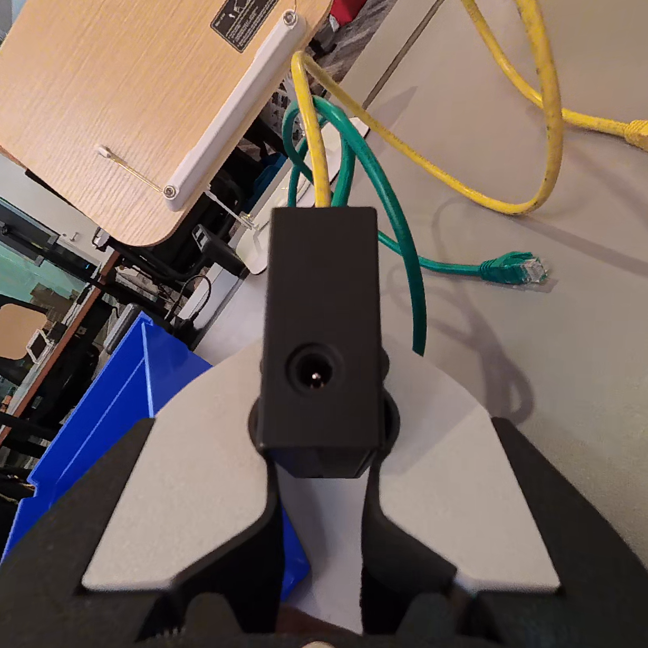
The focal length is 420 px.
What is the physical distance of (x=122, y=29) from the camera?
1.484ft

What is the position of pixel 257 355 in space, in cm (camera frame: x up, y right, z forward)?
(-0.9, -1.8, 11.3)

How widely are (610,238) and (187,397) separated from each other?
0.21 meters

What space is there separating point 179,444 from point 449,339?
0.19 m

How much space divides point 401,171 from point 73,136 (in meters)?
0.33

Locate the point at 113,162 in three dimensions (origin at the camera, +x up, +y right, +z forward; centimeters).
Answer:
(16.1, -21.6, 45.8)

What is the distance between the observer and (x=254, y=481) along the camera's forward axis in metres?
0.07

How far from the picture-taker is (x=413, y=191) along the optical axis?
367 mm

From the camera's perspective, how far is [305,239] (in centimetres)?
9.3

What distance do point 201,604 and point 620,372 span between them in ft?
0.58

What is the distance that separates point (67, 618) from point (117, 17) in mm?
544

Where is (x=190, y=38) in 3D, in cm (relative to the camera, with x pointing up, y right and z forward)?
(27.0, -12.9, 44.9)

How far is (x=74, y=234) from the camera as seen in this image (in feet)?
16.56

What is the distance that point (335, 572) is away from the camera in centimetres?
21.1

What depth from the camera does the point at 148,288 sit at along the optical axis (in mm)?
3051

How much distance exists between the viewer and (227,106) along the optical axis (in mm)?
424

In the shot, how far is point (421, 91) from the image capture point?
46.6 centimetres
